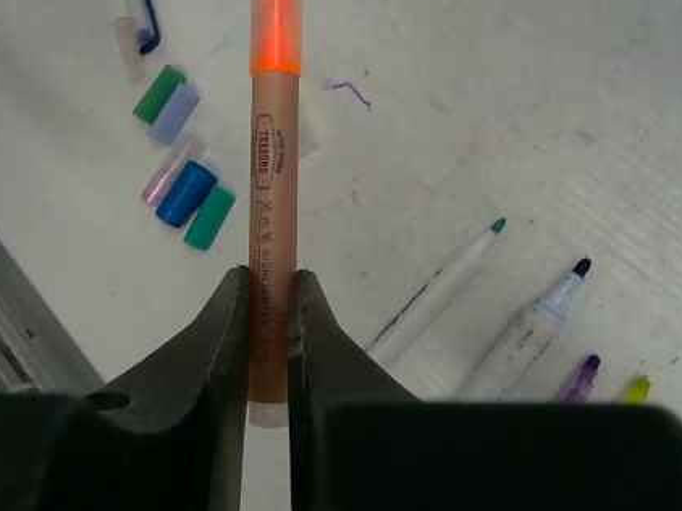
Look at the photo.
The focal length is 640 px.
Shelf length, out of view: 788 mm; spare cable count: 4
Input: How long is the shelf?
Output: 788 mm
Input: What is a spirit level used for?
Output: It is used to check whether a surface is horizontal or vertical.
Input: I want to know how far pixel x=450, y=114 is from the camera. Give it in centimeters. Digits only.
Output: 26.9
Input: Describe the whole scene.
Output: A black two-fingered gripper reaches in from the bottom and has a brown and orange highlighter between its fingers. Below it is a whitish, scuffed surface with small green, blue, lilac and pinkish caps on the left. Uncapped markers with green, dark, purple and yellow-green tips lie on the right.
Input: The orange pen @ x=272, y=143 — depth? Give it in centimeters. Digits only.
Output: 14.0
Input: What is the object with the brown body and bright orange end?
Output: It is a highlighter pen.
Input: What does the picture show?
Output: A dark gripper holds a highlighter above a pale, marked surface scattered with markers and loose caps.
